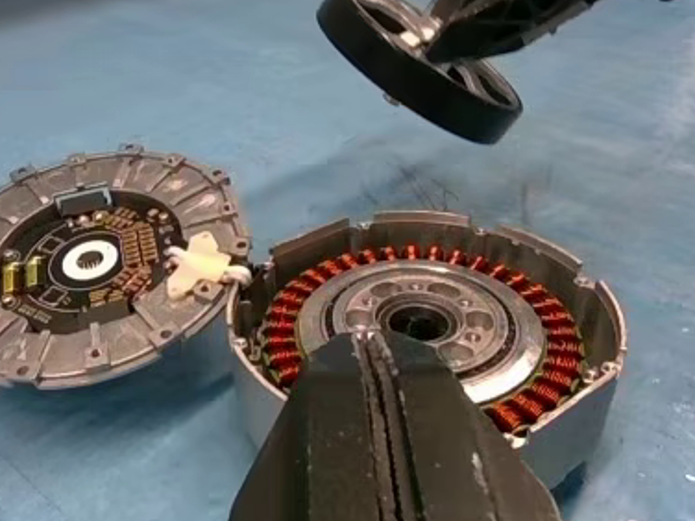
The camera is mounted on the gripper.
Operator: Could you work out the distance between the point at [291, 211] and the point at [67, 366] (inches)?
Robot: Looks like 5.1 in.
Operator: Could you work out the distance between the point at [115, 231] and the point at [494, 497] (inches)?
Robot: Looks like 6.7 in.
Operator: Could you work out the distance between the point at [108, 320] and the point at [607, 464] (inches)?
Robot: Looks like 5.1 in.
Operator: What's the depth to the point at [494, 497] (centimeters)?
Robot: Estimated at 6.8 cm.
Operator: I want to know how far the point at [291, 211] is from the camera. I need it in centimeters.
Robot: Roughly 28.2 cm from the viewpoint.
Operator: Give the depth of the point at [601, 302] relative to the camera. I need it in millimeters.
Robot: 185 mm.
